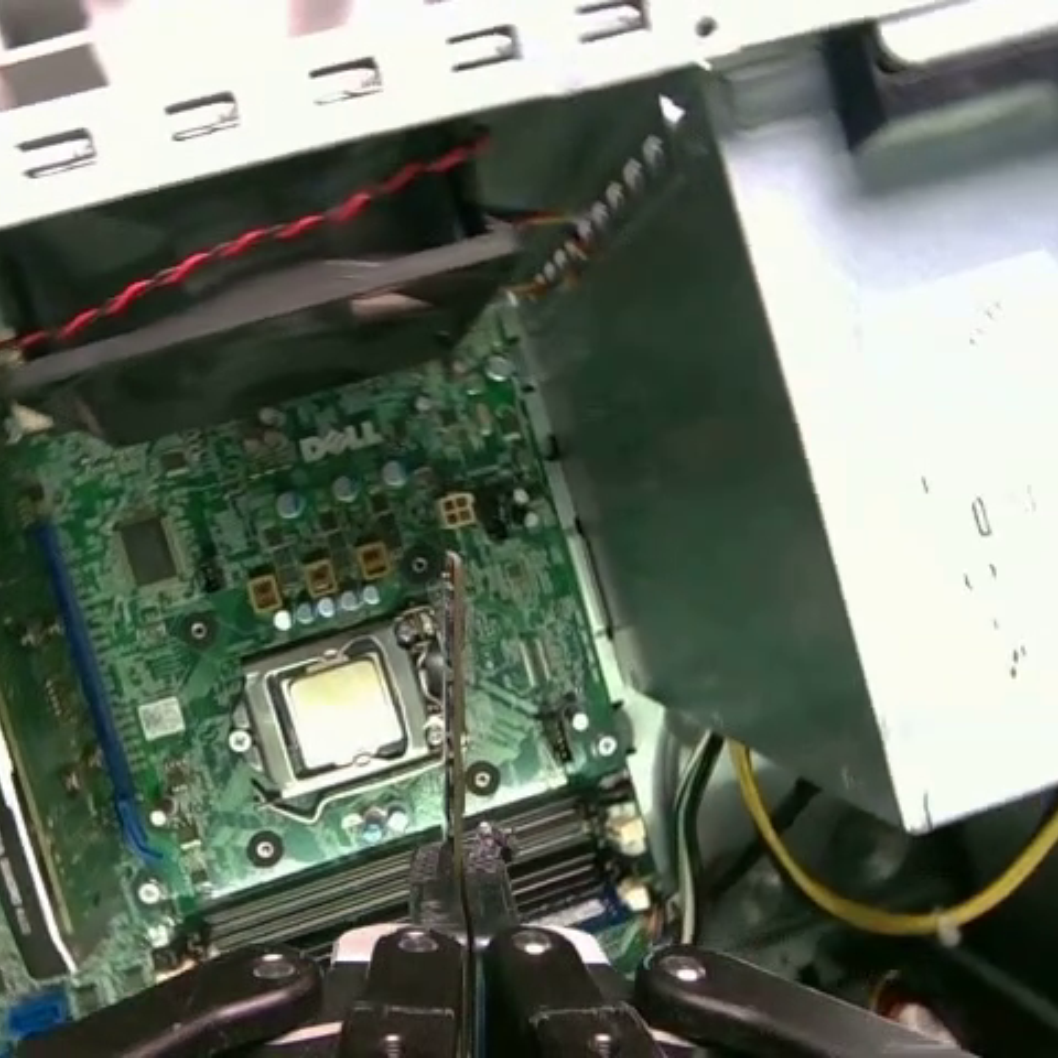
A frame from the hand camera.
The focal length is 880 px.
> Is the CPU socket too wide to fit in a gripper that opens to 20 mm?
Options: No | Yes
Yes
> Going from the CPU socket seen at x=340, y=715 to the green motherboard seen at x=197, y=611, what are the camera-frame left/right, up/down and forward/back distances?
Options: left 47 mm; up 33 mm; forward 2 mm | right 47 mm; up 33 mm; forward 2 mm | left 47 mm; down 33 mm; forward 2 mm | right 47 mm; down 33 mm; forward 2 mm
left 47 mm; up 33 mm; forward 2 mm
